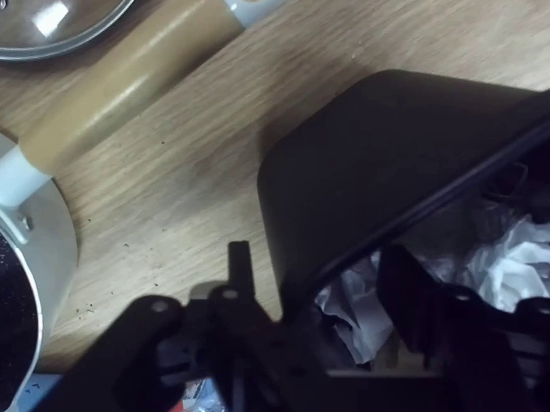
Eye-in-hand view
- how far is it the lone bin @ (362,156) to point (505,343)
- Roughly 3.0 inches
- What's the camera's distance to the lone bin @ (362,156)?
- Roughly 6.3 inches
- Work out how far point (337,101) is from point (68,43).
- Roughly 5.6 inches
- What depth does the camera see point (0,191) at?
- Roughly 7.3 inches
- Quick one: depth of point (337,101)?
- Roughly 9.9 inches
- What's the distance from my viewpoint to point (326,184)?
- Roughly 6.3 inches
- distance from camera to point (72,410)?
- Roughly 3.1 inches
